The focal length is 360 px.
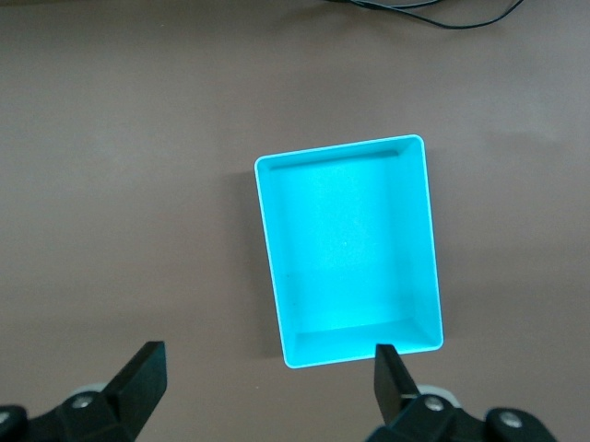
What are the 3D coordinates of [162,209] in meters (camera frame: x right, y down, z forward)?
(-0.232, -0.022, 0.615)

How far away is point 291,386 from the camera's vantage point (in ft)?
2.104

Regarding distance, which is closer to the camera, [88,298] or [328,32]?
[328,32]

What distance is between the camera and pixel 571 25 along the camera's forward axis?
22.65 inches

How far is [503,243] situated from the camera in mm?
610

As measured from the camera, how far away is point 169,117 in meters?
0.600

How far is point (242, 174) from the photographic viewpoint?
1.993 ft

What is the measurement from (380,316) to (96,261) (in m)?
0.509

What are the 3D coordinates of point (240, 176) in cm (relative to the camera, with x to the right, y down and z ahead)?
(-9.7, -7.8, 60.8)

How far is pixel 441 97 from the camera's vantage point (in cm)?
59.0

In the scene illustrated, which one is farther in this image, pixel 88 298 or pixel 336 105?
pixel 88 298

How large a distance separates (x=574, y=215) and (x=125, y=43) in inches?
32.01

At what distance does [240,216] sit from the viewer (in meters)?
0.614

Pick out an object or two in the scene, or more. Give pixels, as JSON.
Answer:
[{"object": "cable", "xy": [447, 26]}]

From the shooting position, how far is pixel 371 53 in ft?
1.920

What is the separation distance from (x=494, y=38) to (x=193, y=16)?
0.497m

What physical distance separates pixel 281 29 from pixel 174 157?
0.914 feet
